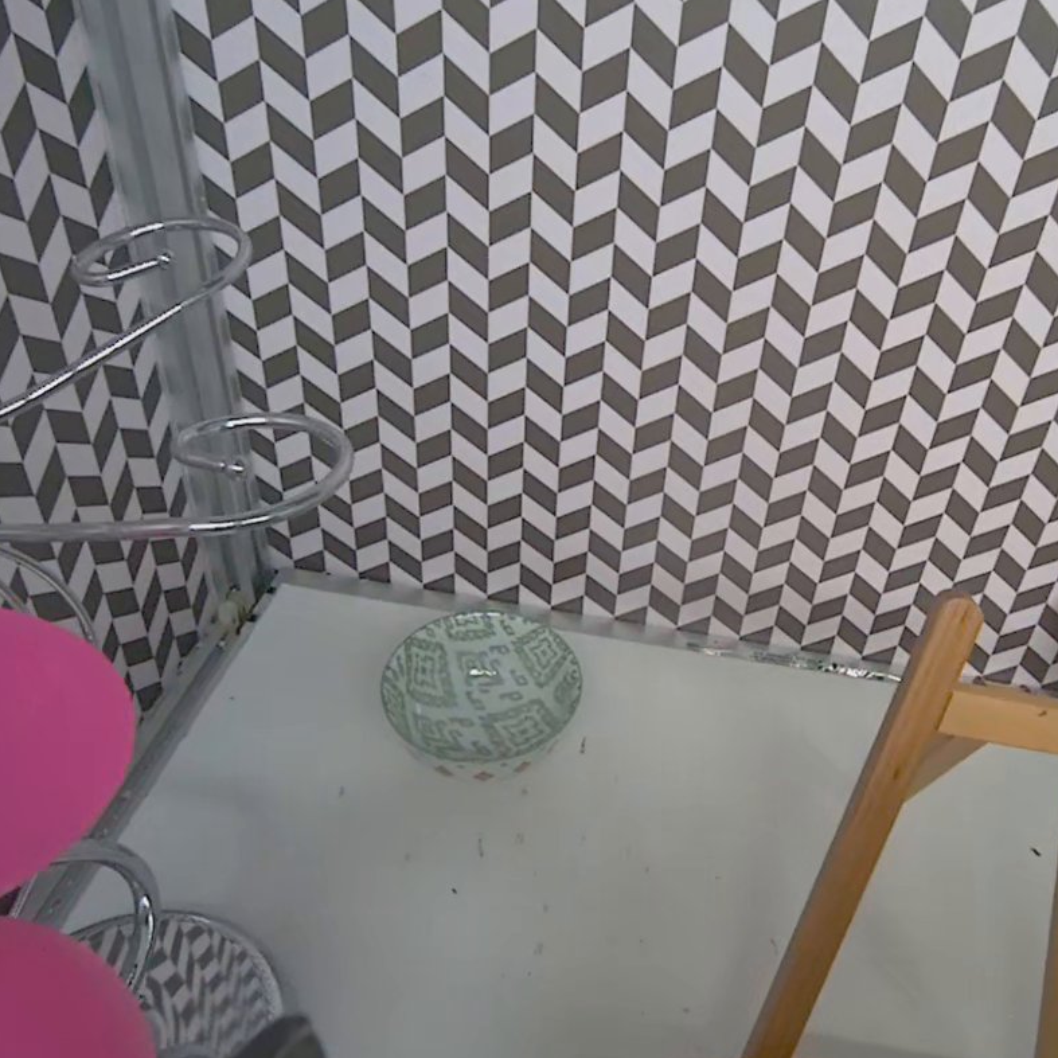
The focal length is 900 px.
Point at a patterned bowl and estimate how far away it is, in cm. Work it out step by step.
Position in the image: (479, 688)
Endpoints: (410, 636), (551, 744)
Apparent span = sqrt((551 - 410)**2 + (744 - 636)**2) = 178 px
True span ~ 11.8 cm
Depth = focal length * true span / apparent span = 900 * 11.8 / 178 = 59.7 cm
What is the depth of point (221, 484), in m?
0.647
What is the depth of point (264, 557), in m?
0.681
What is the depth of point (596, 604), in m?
0.719
